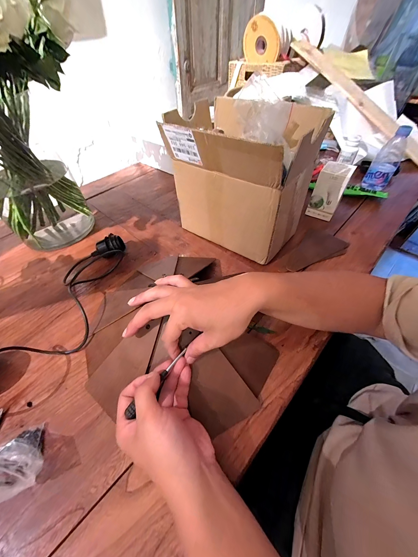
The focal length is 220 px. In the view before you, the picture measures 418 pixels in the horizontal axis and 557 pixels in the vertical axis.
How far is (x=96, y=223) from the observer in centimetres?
63.9

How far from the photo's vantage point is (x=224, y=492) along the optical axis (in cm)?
21.0

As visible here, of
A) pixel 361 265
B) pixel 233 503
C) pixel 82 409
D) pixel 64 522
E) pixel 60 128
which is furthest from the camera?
pixel 60 128

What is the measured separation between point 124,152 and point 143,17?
1.762 ft

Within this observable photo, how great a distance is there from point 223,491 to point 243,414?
0.325 ft

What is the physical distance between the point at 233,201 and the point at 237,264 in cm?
14.1

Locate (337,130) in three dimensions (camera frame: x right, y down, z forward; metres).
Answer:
(0.465, -0.536, 0.807)

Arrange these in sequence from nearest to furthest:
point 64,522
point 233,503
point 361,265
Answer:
1. point 233,503
2. point 64,522
3. point 361,265

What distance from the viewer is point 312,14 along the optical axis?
2.686 feet

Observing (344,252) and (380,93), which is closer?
(344,252)

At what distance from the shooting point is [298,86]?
0.79 meters

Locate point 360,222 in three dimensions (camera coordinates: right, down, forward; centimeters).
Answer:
(39.4, -14.5, 57.6)

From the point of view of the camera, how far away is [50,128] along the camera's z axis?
38.44 inches

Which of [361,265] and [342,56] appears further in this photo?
[342,56]

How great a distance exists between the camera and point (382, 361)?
557 mm

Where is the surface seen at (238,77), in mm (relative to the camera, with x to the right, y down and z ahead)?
(119, -818, 898)

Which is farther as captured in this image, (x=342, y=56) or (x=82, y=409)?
(x=342, y=56)

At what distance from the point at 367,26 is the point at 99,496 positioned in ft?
5.80

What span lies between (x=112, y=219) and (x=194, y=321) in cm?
52.7

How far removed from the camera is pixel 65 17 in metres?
0.35

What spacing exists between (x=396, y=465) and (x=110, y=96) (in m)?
1.47

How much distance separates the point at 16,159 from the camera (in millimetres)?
436

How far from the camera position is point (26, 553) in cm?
22.4
